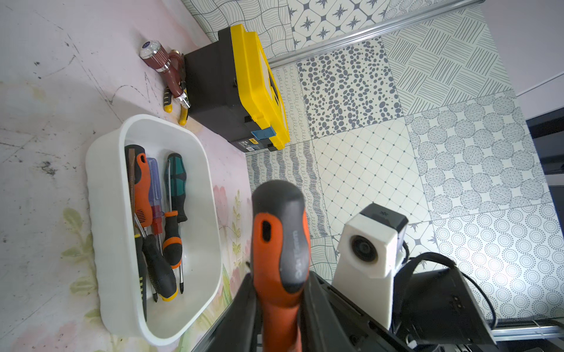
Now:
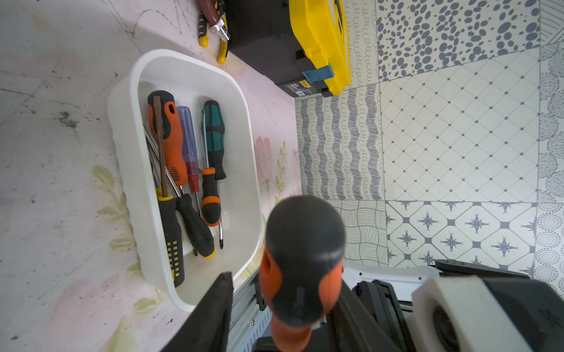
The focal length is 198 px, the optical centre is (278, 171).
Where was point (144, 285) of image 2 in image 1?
[101, 336]
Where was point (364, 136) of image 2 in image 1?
[306, 181]
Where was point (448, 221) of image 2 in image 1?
hidden
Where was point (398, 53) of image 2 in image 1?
[322, 118]
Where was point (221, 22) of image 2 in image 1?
[184, 95]
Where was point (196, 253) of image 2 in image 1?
[156, 298]
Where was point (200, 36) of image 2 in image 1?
[165, 104]
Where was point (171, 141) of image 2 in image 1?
[140, 186]
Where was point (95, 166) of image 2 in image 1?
[66, 209]
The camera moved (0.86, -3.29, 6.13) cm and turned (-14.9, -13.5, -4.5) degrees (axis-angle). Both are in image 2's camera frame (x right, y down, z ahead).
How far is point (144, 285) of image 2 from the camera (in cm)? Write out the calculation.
In image 1: (101, 336)
Lens distortion: small, but non-square pixels can throw off triangulation
Estimated depth ~ 21.8 cm
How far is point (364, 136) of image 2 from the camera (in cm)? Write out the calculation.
In image 1: (306, 181)
Lens distortion: small
Corrected for the turn = (306, 181) rotated by (14.9, 13.5, 4.5) degrees = (359, 132)
Disparity in x = 359 - 364 = -5 px, too small to triangulate
Estimated depth ~ 66.7 cm
